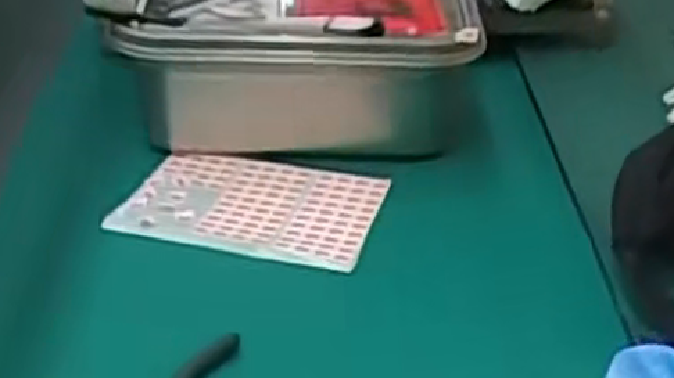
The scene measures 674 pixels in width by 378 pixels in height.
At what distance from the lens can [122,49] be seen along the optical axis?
699 mm

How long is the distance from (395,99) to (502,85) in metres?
0.173

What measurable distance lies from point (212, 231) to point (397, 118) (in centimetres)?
15.7

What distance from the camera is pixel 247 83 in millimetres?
706

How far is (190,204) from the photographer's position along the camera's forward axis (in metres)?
0.681

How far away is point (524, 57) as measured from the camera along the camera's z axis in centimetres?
90.8

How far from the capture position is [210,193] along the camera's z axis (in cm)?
69.9

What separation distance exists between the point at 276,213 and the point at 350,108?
0.305 ft

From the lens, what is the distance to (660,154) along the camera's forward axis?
604 mm

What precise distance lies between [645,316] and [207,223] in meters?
0.261

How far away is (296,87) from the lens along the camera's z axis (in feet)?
2.340

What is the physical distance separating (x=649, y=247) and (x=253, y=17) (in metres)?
0.296

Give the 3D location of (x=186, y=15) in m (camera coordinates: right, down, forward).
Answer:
(-0.097, -0.111, 0.718)

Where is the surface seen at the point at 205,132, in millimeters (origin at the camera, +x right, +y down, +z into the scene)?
(-86, -37, 725)

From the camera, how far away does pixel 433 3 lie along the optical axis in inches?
33.37

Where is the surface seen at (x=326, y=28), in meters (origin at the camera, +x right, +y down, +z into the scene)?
(-0.006, -0.099, 0.686)

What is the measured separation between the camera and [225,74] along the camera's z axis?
70.1 cm

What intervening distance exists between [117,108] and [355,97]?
15.4cm
